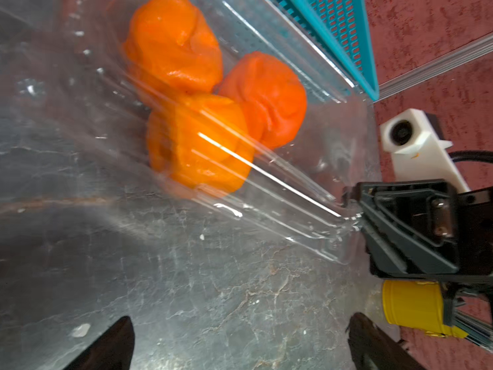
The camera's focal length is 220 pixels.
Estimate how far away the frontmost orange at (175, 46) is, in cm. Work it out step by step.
Actual size ≈ 6.0 cm
Edges: (128, 58), (215, 37)
Size in pixels = √((215 - 128)² + (58 - 37)²) = 89 px
Depth = focal length · actual size / size in pixels = 220 · 6.0 / 89 = 14.8 cm
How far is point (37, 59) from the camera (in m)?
0.14
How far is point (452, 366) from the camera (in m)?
0.55
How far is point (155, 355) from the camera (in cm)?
16.2
